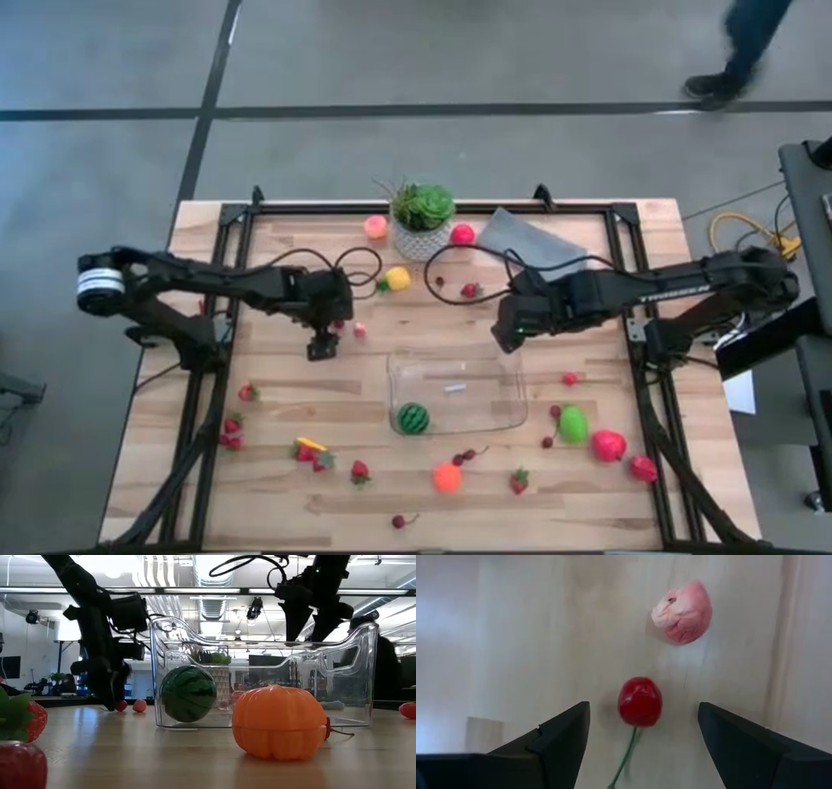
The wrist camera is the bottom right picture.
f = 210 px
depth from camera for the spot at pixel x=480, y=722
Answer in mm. About 122 millimeters from the camera.
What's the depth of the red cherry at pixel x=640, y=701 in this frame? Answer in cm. The red cherry at pixel x=640, y=701 sits about 9.7 centimeters away.
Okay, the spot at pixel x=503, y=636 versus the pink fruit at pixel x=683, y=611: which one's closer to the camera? The closer one is the pink fruit at pixel x=683, y=611.
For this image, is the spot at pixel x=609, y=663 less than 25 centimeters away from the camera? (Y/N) Y
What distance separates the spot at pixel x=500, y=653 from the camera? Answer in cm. Somewhere near 11.9 centimeters.
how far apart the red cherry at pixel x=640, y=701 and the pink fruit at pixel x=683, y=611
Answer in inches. The distance is about 1.7 inches.
